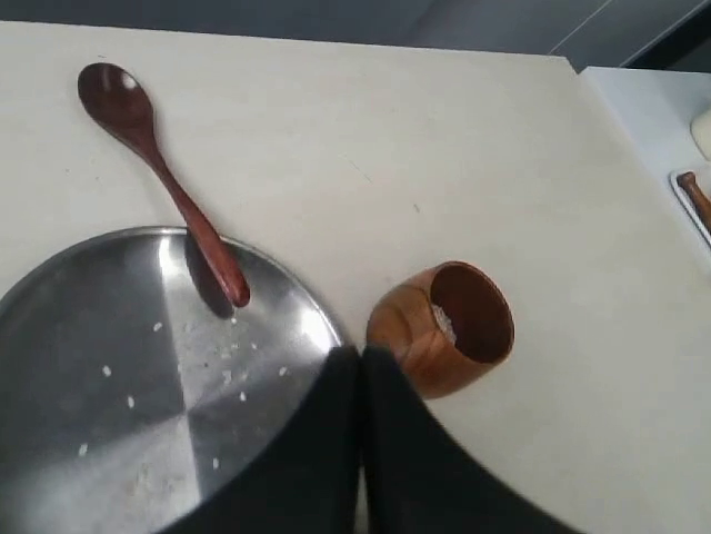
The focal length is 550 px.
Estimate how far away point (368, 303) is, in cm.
38.5
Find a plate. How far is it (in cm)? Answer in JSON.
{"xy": [144, 394], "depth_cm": 27.6}
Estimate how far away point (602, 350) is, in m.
0.506
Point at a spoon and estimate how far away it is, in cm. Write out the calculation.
Position in the image: (114, 100)
Opposite edges: (89, 66), (236, 261)
Size in the image = √((236 − 89)² + (261 − 66)²) = 244 px
Real size ≈ 15.1 cm
Distance from the camera = focal length × real size / size in the image = 550 × 15.1 / 244 = 34.0 cm
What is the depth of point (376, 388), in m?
0.095
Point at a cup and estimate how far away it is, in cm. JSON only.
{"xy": [450, 299], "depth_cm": 36.6}
